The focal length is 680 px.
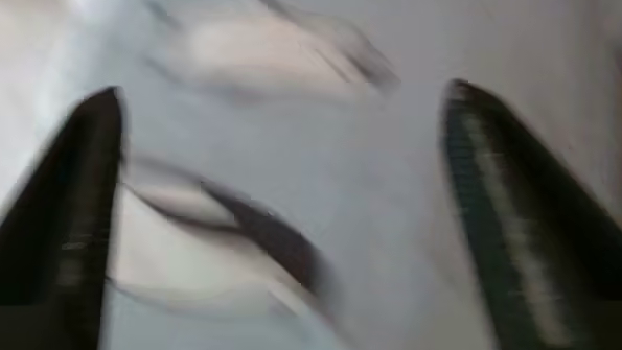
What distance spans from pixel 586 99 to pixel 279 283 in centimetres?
23.5

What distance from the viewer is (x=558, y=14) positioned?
1.457 feet

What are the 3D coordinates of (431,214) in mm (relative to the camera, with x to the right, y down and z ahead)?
(50, 16, 297)

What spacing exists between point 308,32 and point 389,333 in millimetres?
177

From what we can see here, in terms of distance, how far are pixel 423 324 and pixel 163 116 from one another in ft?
0.554

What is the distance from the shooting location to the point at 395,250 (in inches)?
11.25

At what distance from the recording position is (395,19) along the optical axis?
1.248ft

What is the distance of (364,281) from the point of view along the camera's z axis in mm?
278

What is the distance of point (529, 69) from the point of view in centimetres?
39.0

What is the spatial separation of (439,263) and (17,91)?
1.417 ft

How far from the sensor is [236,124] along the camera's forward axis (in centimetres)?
33.3

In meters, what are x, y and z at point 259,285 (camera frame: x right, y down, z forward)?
(-0.022, 0.045, 0.282)

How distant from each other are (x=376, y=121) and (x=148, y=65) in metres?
0.141

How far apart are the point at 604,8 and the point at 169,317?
409 mm

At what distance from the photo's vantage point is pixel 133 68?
1.259 ft

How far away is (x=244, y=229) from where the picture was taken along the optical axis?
11.77 inches

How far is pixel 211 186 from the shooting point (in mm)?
314

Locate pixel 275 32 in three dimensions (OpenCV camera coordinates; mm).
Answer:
(-21, -79, 371)
